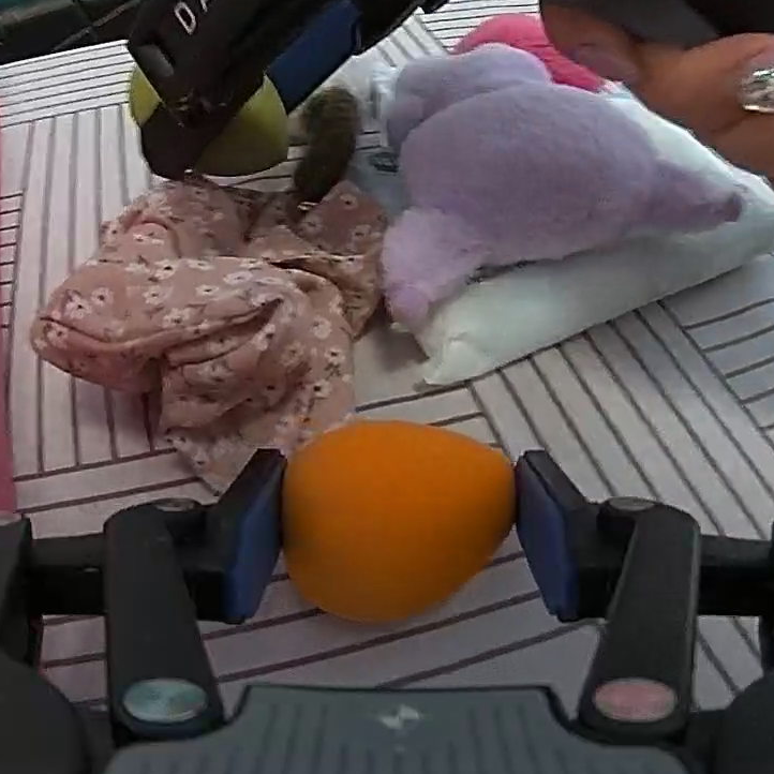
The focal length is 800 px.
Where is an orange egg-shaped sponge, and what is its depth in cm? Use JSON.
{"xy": [392, 514], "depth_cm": 12.6}
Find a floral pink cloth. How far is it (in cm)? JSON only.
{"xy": [214, 301], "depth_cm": 15.5}
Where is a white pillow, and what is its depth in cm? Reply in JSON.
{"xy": [506, 315], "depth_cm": 20.5}
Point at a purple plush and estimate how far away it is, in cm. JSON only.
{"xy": [518, 165], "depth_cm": 20.0}
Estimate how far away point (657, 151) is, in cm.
21.1
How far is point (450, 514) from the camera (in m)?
0.13
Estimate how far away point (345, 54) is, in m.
0.22
